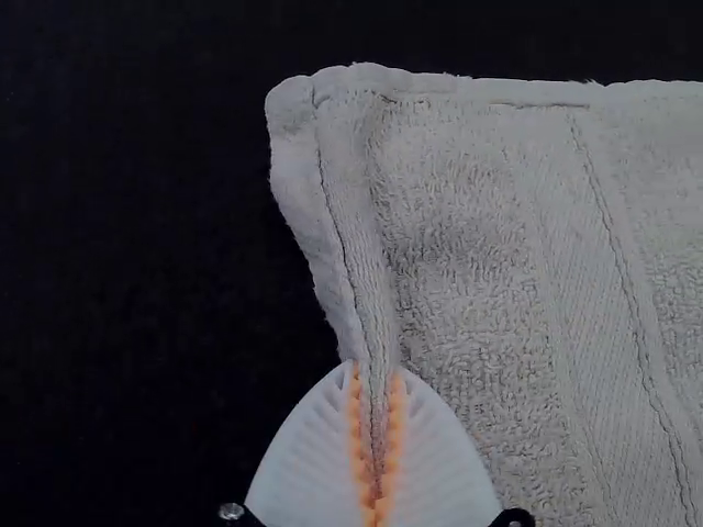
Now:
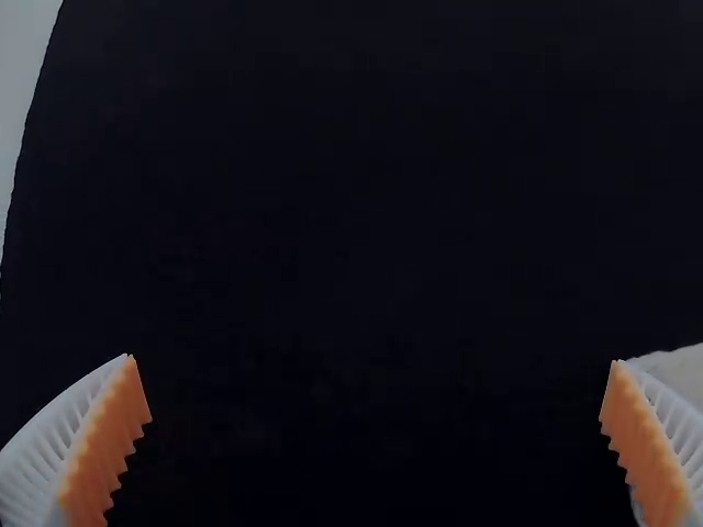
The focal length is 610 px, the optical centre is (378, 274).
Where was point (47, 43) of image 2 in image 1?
out of view
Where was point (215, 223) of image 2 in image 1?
out of view
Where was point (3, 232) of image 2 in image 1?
out of view
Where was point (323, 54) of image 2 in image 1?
out of view
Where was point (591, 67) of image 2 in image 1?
out of view
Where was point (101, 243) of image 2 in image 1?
out of view
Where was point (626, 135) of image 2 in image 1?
out of view
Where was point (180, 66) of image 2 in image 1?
out of view
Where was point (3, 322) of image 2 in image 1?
out of view
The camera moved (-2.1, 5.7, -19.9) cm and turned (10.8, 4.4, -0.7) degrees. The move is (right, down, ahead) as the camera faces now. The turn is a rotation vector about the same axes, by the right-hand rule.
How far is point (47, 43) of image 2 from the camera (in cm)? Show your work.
Match in image 1: out of view, so can't triangulate
Depth ~ 41.6 cm
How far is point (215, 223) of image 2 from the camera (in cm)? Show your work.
Match in image 1: out of view, so can't triangulate
Depth ~ 29.9 cm
